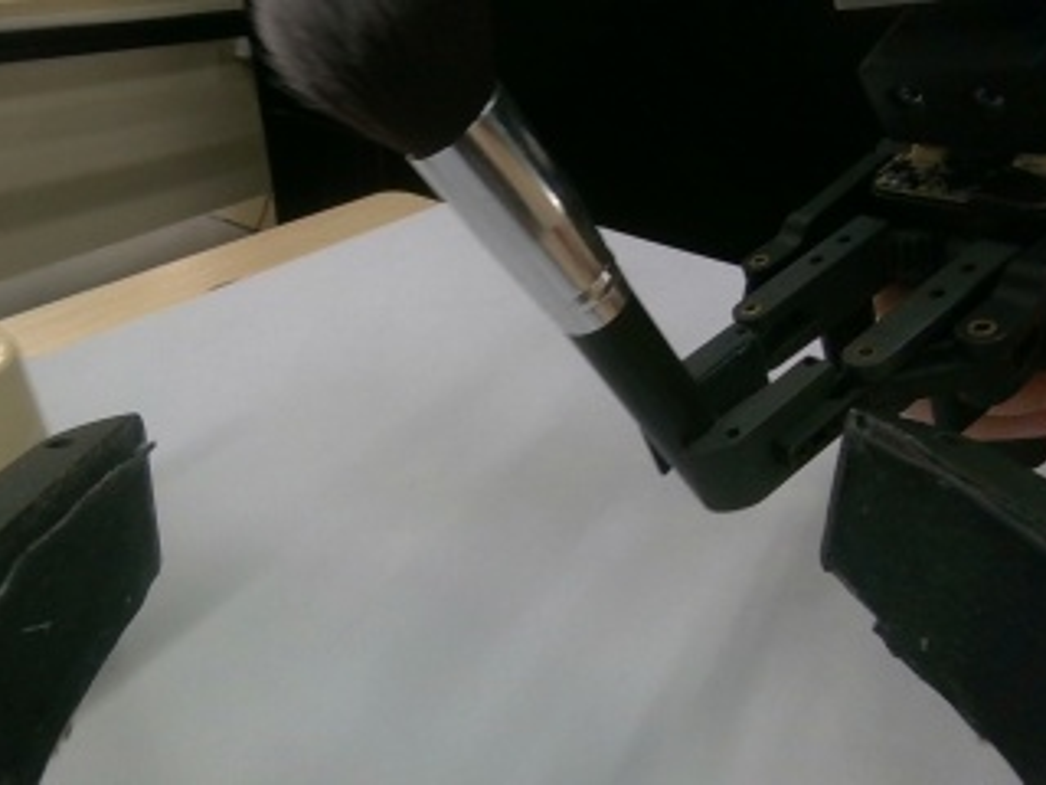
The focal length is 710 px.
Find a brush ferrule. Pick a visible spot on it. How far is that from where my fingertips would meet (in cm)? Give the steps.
Where the fingertips would meet: at (480, 439), depth ≈ 11.4 cm
Brush ferrule: at (491, 171), depth ≈ 12.3 cm
Ahead = object depth - fingertip depth = 12.3 - 11.4 = 0.9 cm
Right of the fingertips ≈ 0.3 cm
Down from the fingertips ≈ -4.6 cm
Distance = sqrt(ahead^2 + right^2 + down^2) = sqrt(0.9^2 + 0.3^2 + (-4.6)^2) = 4.7 cm
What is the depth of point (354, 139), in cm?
144.2
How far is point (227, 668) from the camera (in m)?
0.233
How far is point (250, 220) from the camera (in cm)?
193.2
